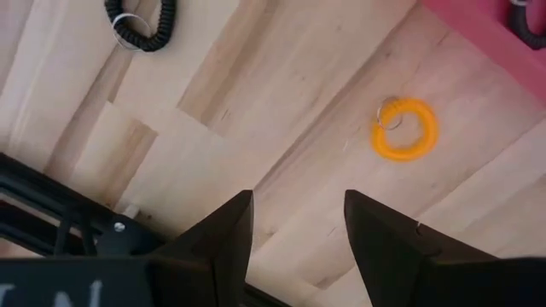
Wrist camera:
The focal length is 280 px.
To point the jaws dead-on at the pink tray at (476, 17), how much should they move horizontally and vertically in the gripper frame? Right by 12.4 cm; up by 8.0 cm
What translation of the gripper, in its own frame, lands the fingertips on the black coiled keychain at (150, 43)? Left by 9.7 cm; up by 6.4 cm; forward by 10.8 cm
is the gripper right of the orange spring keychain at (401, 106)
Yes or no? No
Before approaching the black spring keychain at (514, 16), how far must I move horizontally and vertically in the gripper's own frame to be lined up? Right by 14.3 cm; up by 7.9 cm
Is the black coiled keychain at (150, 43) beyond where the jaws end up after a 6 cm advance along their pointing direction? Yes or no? Yes
